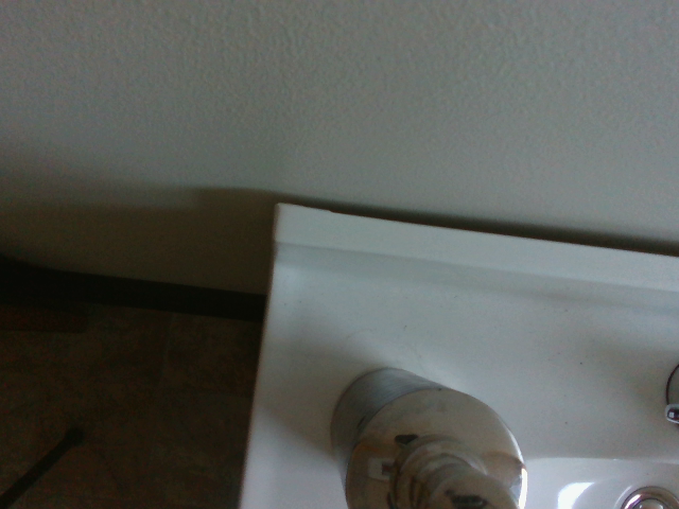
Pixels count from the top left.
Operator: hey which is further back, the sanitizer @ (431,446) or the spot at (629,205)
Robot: The spot at (629,205).
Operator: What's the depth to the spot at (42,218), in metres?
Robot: Around 0.500 metres.
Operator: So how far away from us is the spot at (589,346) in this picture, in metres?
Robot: Around 0.370 metres.
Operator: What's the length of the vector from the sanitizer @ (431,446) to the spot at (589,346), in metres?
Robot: Around 0.204 metres.
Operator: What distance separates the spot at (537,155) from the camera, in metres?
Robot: Around 0.218 metres.
